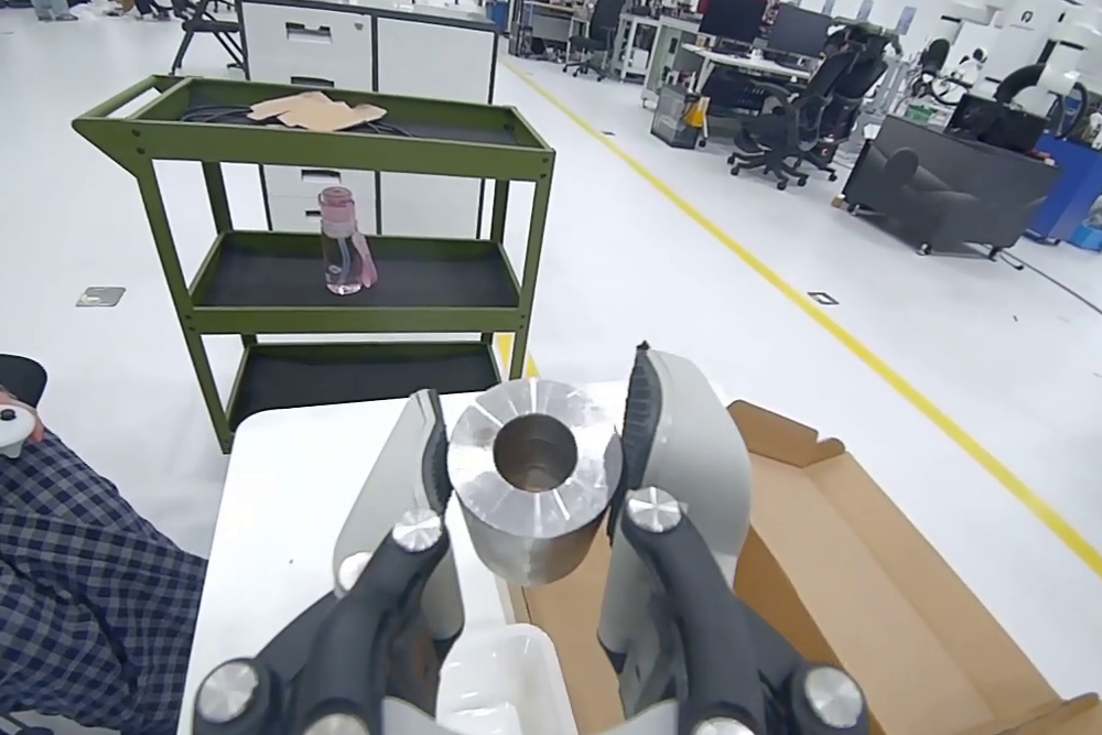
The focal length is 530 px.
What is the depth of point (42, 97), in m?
2.973
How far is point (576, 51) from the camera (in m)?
5.359
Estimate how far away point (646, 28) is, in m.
4.929
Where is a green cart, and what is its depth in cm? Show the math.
Position in the image: (352, 321)
Endpoints: (162, 270), (551, 176)
Span in the image = sqrt((551 - 162)^2 + (270 - 176)^2) = 400 px
Actual span ≈ 69.1 cm
Distance from the camera = focal length * actual span / span in the image = 530 * 69.1 / 400 = 91.6 cm
